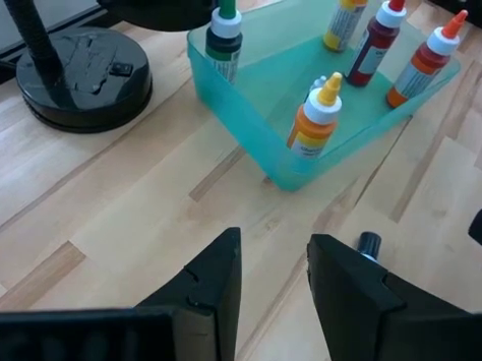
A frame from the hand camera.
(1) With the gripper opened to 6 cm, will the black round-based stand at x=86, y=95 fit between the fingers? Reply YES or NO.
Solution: NO
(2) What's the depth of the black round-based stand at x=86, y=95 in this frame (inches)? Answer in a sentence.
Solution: Seen from the camera, the black round-based stand at x=86, y=95 lies at a depth of 12.2 in.
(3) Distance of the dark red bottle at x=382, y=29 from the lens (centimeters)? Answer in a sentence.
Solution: The z-distance from the camera to the dark red bottle at x=382, y=29 is 34.8 cm.
